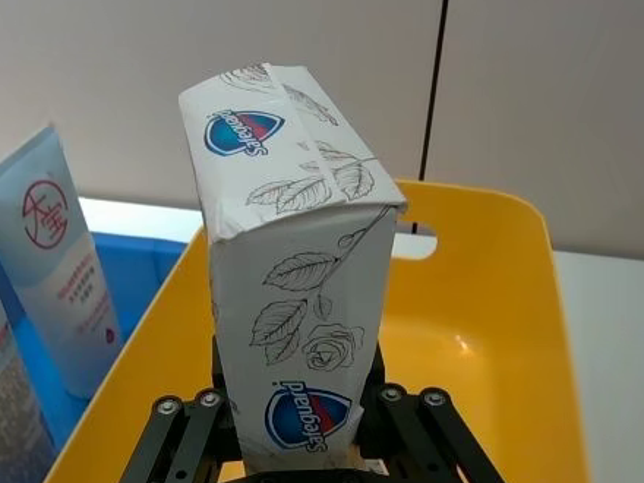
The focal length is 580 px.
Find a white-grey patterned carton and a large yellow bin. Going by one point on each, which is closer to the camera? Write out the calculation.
White-grey patterned carton: at (299, 202), depth ≈ 10.3 cm
Large yellow bin: at (472, 316), depth ≈ 39.9 cm
Compare the depths: 10.3 < 39.9
Closer to the camera: white-grey patterned carton
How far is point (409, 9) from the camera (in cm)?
41.8
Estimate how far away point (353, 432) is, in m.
0.146
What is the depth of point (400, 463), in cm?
14.4
